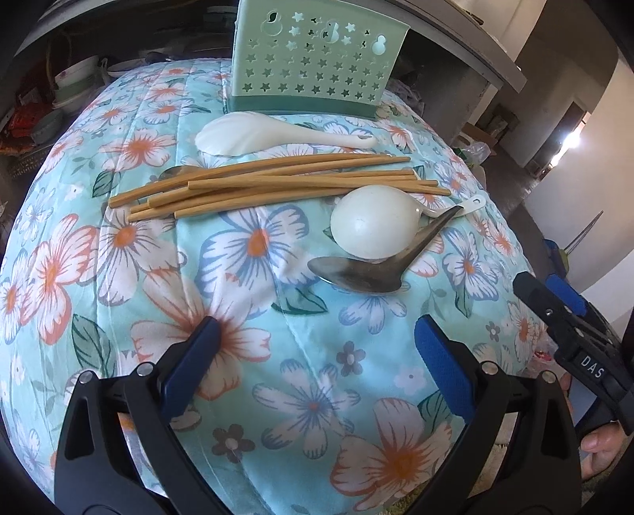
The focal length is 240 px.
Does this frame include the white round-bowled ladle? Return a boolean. true
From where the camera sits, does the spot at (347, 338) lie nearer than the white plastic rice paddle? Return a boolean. true
